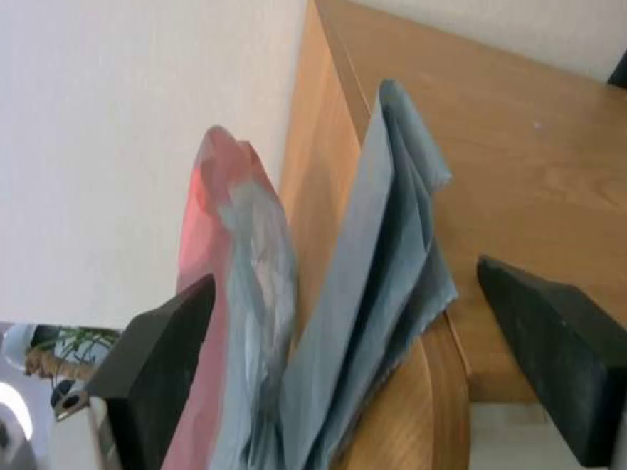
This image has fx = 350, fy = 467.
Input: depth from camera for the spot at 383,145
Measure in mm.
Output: Approximately 112 mm.
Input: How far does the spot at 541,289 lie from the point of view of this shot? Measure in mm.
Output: The spot at 541,289 sits about 97 mm away.
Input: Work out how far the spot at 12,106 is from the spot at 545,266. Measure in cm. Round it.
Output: They're about 48 cm apart.
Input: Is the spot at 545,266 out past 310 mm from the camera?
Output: nope
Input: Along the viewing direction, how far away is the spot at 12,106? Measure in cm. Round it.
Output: Roughly 37 cm.
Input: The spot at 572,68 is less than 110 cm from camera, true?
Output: yep
